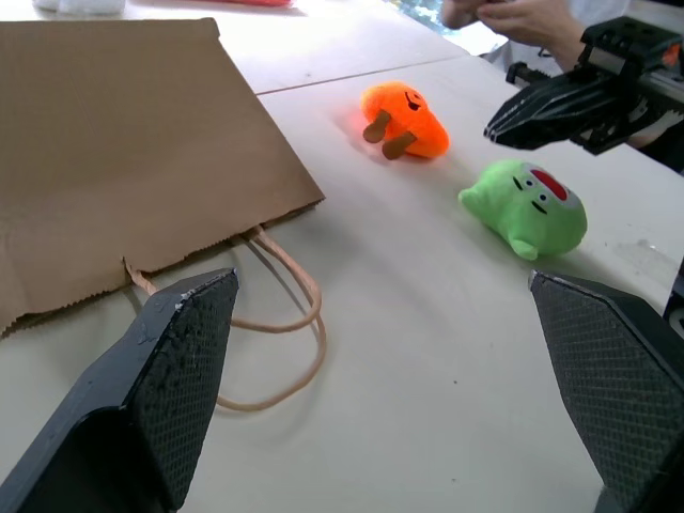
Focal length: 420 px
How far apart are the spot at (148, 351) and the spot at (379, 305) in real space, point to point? 20.8 centimeters
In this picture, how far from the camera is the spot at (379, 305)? 26.3 centimeters
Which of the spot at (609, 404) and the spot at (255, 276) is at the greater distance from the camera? The spot at (255, 276)
